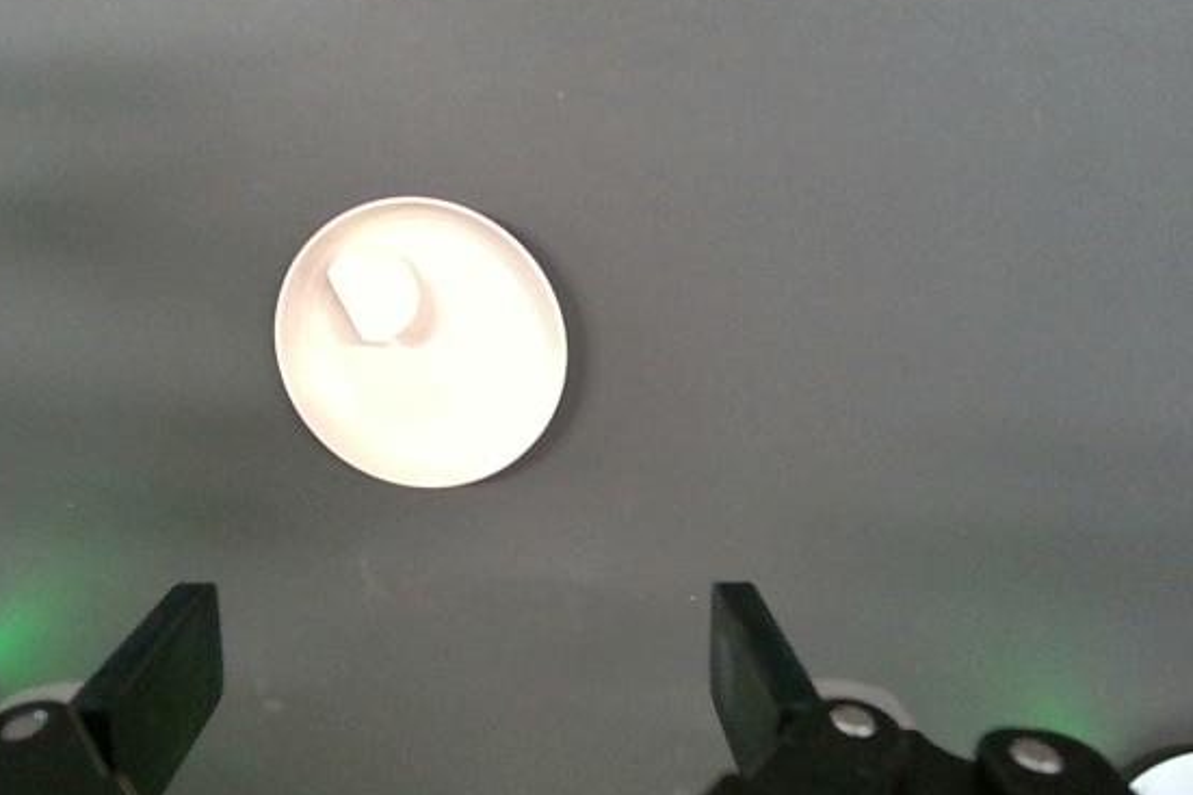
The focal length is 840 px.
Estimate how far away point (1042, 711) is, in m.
0.568
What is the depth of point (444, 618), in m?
0.623
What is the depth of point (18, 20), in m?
0.565
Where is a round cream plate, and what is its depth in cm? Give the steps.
Pixel: (421, 345)
Opposite edges: (276, 342), (566, 342)
Apparent span = 566 - 276 = 290 px
Physical span ~ 20.0 cm
Distance from the camera = focal length * physical span / apparent span = 840 * 20.0 / 290 = 57.9 cm
